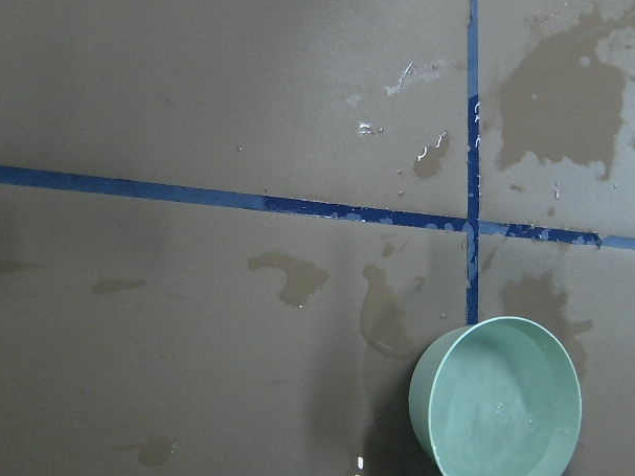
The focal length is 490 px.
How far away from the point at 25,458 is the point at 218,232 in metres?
0.16

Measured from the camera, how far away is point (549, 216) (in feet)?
1.28

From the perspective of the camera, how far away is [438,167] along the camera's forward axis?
14.16 inches

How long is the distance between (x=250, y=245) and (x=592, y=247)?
28.5 cm

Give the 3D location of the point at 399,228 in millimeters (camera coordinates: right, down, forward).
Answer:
(58, -7, 344)

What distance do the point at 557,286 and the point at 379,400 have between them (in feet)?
0.57

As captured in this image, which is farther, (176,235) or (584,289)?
(584,289)

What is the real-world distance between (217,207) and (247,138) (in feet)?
0.16

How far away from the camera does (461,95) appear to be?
372mm

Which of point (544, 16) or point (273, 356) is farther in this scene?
point (544, 16)

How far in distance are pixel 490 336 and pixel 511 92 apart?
0.19m

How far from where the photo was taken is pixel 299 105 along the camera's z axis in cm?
32.7

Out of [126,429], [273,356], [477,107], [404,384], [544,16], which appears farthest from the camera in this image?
[544,16]

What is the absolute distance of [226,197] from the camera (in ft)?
1.00

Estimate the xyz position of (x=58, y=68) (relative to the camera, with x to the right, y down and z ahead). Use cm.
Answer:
(-15.0, -9.8, 27.9)

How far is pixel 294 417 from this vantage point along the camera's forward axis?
30.8 centimetres

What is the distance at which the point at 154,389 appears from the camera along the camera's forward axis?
282mm

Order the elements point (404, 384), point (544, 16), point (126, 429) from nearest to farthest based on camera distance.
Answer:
point (126, 429)
point (404, 384)
point (544, 16)

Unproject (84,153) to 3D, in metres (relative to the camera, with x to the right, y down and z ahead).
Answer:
(-0.135, -0.049, 0.280)

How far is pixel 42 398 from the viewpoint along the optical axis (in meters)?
0.26

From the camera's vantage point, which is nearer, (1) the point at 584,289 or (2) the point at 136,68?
(2) the point at 136,68

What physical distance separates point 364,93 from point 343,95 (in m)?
0.02

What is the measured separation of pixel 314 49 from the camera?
1.097 ft
